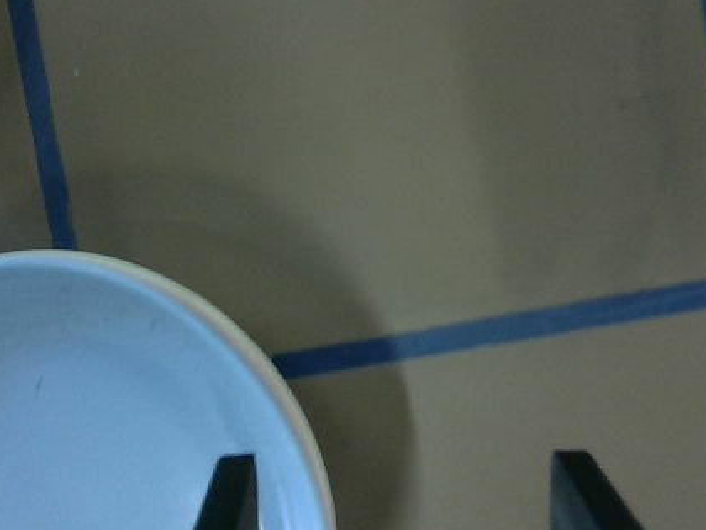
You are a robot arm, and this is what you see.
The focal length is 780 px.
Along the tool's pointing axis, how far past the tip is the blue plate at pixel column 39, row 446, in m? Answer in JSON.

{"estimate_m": 0.143}

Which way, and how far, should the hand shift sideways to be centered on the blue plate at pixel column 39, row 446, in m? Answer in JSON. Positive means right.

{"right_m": -0.135}

